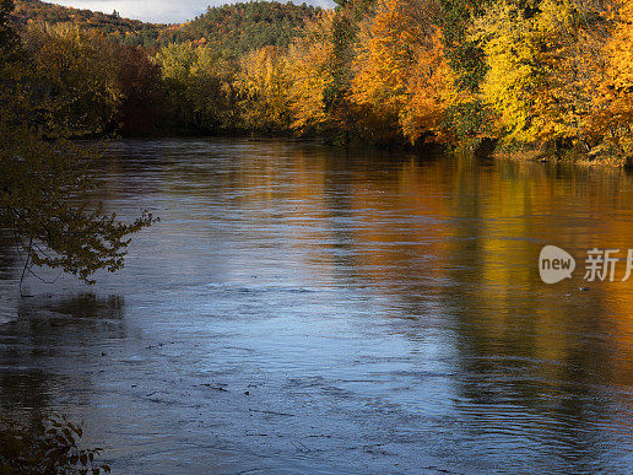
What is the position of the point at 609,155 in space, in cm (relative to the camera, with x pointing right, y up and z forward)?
(1317, 370, 4888)

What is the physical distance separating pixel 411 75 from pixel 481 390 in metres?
59.9

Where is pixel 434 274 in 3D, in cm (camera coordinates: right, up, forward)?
(200, -62, 1826)

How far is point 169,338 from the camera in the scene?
522 inches

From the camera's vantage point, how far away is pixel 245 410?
9966 mm

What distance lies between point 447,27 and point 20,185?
162ft

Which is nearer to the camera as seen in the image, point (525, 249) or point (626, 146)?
point (525, 249)

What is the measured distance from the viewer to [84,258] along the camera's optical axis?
51.4 ft

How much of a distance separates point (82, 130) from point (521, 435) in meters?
10.6

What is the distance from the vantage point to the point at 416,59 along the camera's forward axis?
70.4m

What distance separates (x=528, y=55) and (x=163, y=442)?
47.6 meters

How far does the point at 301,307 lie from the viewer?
15145 millimetres

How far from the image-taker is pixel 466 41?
58.7 metres

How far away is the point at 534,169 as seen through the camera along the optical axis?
47.6 metres

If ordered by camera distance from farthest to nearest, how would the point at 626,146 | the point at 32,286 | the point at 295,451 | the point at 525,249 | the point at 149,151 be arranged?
1. the point at 149,151
2. the point at 626,146
3. the point at 525,249
4. the point at 32,286
5. the point at 295,451

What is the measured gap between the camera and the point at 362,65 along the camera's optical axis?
76376 millimetres

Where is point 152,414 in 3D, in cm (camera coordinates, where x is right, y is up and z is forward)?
(-150, -161, 987)

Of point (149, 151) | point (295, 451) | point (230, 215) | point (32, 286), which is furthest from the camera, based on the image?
point (149, 151)

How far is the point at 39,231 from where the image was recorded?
15215mm

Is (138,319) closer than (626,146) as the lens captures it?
Yes

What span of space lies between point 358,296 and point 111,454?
7829 millimetres

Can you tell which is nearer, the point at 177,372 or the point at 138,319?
the point at 177,372

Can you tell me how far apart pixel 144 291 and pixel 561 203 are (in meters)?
17.4
